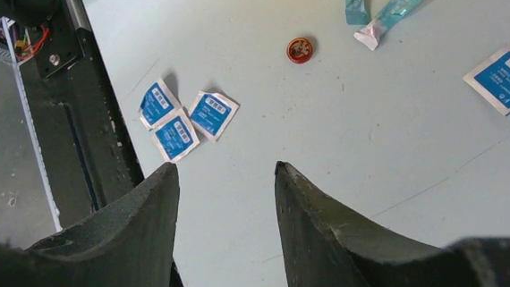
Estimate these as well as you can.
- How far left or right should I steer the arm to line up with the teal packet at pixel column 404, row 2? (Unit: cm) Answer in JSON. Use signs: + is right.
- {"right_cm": 16.6}
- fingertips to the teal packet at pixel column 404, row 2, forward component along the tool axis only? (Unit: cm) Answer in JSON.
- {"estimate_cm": 23.4}
